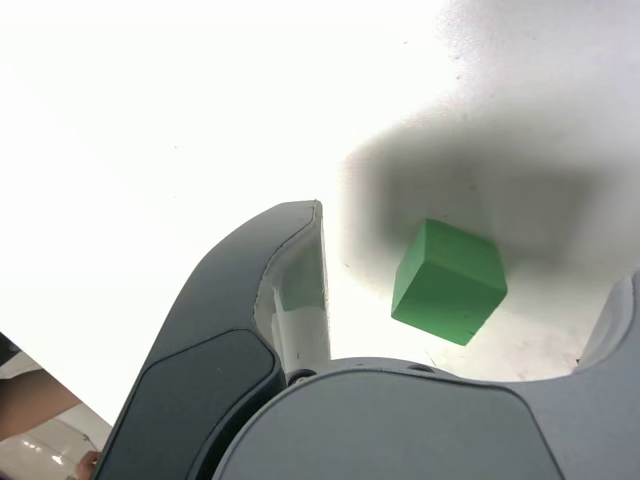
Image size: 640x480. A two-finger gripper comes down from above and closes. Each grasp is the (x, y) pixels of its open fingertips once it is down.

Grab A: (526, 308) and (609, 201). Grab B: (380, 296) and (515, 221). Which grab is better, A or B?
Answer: B

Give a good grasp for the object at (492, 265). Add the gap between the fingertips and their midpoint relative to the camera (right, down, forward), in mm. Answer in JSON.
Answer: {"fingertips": [[381, 294], [521, 234]], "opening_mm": 80, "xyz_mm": [67, 14, 205]}

